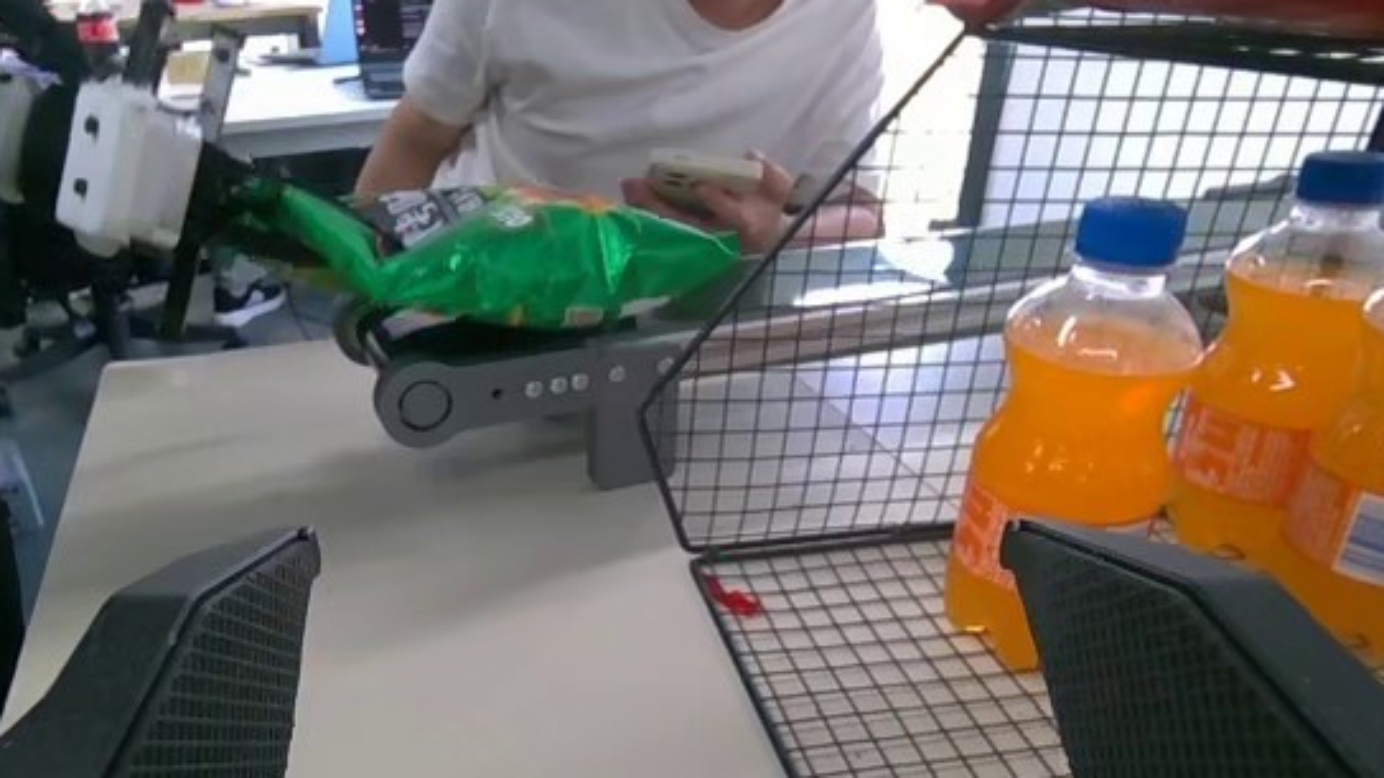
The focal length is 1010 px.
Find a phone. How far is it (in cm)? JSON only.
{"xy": [675, 174], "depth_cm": 76.6}
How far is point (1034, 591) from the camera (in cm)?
9.8
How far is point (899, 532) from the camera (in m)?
0.425
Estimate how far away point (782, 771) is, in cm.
30.5
